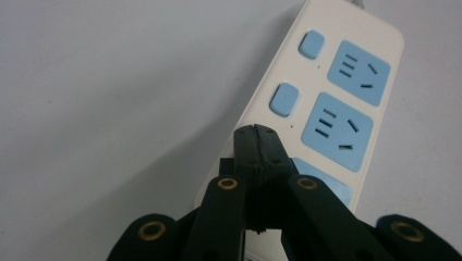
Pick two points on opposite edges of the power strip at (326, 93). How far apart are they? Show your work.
Real size ~ 7.0 cm
Edges: (272, 63), (380, 123)
Size in pixels = sqrt((380 - 272)**2 + (123 - 63)**2) = 124 px
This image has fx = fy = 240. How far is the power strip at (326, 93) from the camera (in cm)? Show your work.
Depth = focal length * real size / size in pixels = 240 * 7.0 / 124 = 13.5 cm
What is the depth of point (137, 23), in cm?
15.8
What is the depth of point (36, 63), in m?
0.139
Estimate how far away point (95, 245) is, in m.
0.118
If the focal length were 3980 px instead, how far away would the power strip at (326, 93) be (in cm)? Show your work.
Depth = focal length * real size / size in pixels = 3980 * 7.0 / 124 = 224.7 cm
